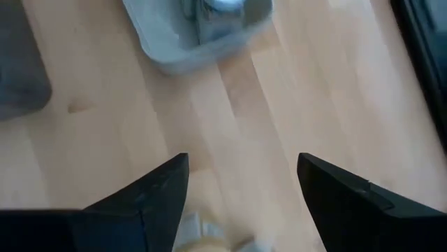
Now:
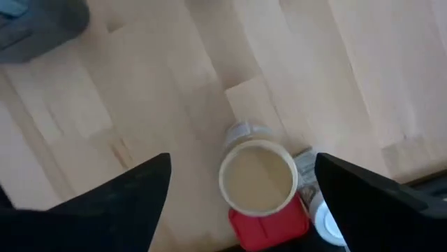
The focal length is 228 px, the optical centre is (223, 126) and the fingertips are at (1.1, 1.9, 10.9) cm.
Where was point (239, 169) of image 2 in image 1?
out of view
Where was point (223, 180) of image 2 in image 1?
out of view
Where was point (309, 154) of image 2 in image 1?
[250, 246]
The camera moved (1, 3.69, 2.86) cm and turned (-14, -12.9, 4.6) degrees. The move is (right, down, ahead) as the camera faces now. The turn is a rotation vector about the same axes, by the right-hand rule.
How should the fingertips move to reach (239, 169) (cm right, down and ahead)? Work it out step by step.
Match in image 1: out of view, so can't triangulate
Depth by eye ~ 16.3 cm
Right of the camera = (x - centre x) * depth / focal length = (239 - 223) * 16.3 / 228 = 1.1 cm
Down from the camera = (y - centre y) * depth / focal length = (169 - 126) * 16.3 / 228 = 3.1 cm
Offset = (right, down, depth) - fingertips = (1.1, 3.1, 16.3) - (1.1, 1.9, 10.9) = (0.0, 1.2, 5.4) cm
Is that point where the fingertips would close? no
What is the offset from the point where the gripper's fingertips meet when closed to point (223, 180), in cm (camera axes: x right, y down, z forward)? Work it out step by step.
Match in image 1: out of view, so can't triangulate
Depth by eye ~ 16.6 cm
Right of the camera = (x - centre x) * depth / focal length = (223 - 223) * 16.6 / 228 = 0.0 cm
Down from the camera = (y - centre y) * depth / focal length = (180 - 126) * 16.6 / 228 = 3.9 cm
Offset = (right, down, depth) - fingertips = (0.0, 3.9, 16.6) - (1.1, 1.9, 10.9) = (-1.1, 2.0, 5.7) cm
Is that point where the fingertips would close? no
